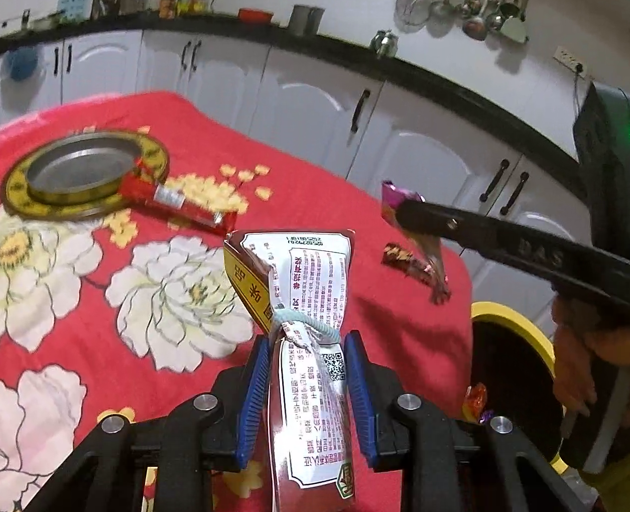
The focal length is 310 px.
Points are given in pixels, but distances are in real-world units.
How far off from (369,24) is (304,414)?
1.498 meters

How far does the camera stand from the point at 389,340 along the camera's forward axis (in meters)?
0.225

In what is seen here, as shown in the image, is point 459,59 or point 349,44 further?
point 349,44

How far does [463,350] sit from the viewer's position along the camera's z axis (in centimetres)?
24.7

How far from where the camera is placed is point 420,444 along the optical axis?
6.0 centimetres

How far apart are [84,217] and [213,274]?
0.128 metres

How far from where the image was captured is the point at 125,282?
7.22 inches

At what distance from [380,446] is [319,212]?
0.905 feet

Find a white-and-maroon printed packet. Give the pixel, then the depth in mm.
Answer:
(309, 354), 98 mm

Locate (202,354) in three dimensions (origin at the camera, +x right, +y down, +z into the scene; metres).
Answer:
(-0.067, 0.059, 0.169)

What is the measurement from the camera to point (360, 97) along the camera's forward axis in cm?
75.8

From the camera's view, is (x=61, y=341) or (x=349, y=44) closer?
(x=61, y=341)

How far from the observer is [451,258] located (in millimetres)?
359

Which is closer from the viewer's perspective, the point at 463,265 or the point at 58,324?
the point at 58,324

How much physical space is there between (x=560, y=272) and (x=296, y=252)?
107 millimetres

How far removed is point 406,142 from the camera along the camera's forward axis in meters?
0.748

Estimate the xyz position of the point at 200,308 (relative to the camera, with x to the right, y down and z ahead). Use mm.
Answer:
(-76, 35, 193)

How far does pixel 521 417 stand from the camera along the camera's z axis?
37.6cm
